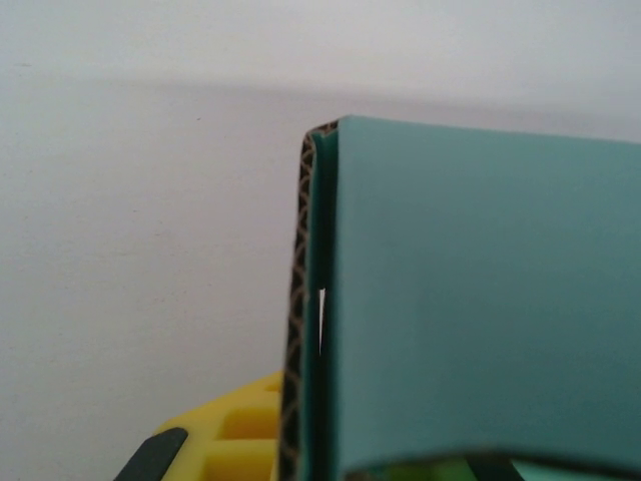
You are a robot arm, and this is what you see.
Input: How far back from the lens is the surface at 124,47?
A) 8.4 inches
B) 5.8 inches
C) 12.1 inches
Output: B) 5.8 inches
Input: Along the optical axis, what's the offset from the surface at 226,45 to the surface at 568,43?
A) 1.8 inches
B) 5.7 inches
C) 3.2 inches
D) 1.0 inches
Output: C) 3.2 inches
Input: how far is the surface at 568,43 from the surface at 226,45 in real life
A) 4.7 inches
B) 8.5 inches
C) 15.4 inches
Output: B) 8.5 inches
